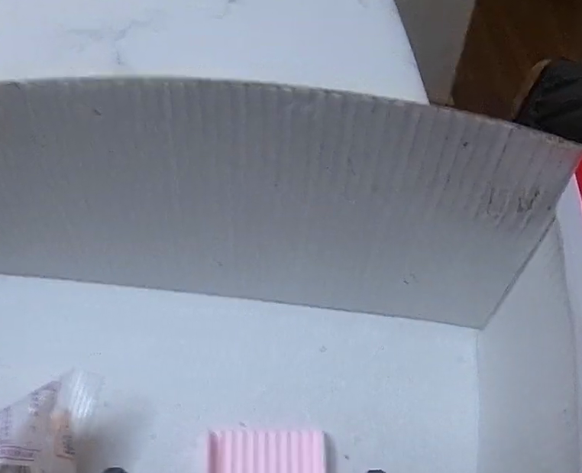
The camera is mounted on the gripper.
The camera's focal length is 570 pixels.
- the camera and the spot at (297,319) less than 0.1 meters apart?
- no
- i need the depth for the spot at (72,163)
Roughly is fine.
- approximately 18 centimeters
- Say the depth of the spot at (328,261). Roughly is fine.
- approximately 21 centimeters
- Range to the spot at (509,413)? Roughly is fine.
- approximately 18 centimeters
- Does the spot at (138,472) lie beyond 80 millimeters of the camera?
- yes
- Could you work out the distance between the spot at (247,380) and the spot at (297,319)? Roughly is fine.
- approximately 3 centimeters
